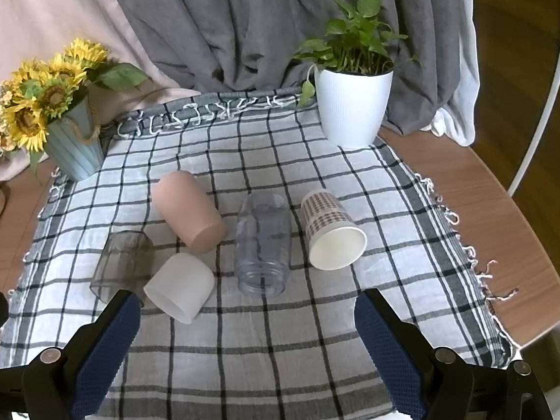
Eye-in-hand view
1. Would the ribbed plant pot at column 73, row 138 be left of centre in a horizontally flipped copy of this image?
No.
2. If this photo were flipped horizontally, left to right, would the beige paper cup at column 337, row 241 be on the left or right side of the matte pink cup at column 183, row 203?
Left.
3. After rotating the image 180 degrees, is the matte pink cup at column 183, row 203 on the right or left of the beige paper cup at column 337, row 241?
Right.
